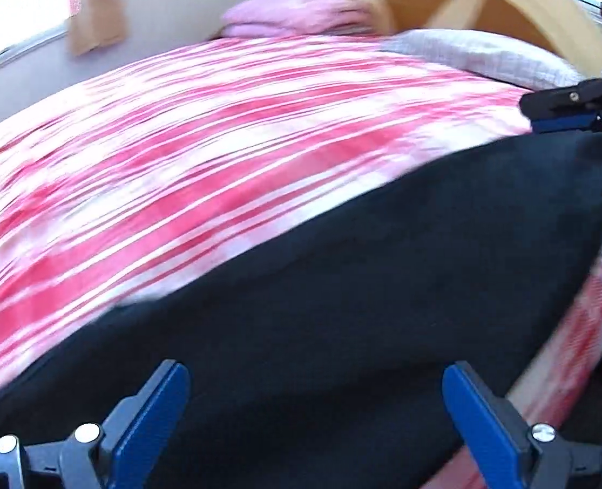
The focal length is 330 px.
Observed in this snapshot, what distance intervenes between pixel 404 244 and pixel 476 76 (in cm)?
70.3

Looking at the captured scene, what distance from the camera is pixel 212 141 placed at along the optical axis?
12.96 inches

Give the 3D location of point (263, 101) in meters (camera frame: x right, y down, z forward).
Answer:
(-0.053, -0.199, 0.428)

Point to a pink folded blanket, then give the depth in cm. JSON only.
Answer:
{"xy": [297, 14], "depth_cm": 100.1}

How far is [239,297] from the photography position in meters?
0.164

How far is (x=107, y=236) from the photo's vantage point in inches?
8.66

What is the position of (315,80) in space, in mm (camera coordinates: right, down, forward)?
(22, -286, 523)

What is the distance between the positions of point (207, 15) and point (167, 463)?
2.439 metres

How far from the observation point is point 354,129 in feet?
1.074

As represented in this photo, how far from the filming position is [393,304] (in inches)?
6.25

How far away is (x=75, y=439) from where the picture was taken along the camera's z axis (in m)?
0.057

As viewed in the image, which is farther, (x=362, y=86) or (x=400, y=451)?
(x=362, y=86)

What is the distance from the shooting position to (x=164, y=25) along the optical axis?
1.662 meters

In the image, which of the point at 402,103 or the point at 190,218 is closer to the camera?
the point at 190,218

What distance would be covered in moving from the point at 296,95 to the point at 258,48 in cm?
57.2

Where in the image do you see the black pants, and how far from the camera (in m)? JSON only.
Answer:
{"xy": [351, 303], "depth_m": 0.160}

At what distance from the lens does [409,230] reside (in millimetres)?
195

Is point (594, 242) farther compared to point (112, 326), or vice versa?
point (594, 242)

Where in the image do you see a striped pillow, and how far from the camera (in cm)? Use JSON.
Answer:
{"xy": [486, 57], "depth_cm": 63.0}

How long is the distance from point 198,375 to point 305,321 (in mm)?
56
